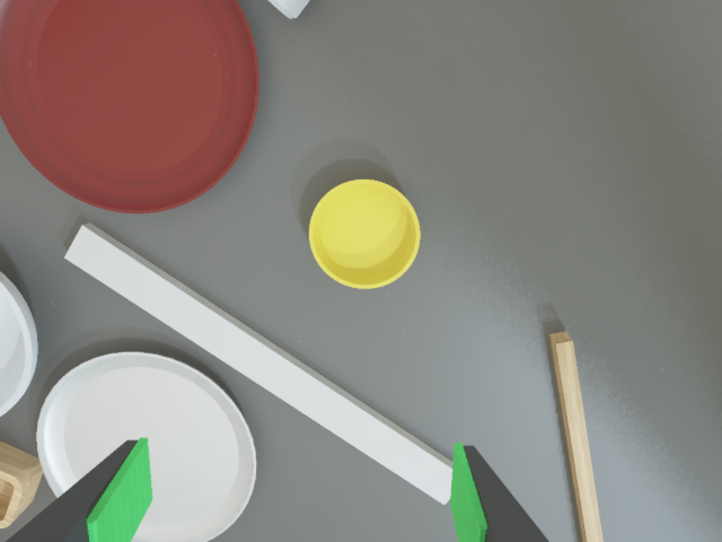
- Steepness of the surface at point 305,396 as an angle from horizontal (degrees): 0 deg
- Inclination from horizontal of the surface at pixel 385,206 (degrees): 0 deg
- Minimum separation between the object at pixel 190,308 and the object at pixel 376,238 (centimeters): 6 cm
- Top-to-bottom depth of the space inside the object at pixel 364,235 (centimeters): 1 cm
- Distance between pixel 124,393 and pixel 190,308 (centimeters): 7 cm
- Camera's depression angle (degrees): 74 deg
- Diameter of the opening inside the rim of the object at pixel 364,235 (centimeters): 5 cm
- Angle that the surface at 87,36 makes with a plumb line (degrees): 90 deg
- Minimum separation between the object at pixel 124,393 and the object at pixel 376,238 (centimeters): 10 cm
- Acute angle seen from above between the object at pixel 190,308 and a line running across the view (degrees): 35 deg
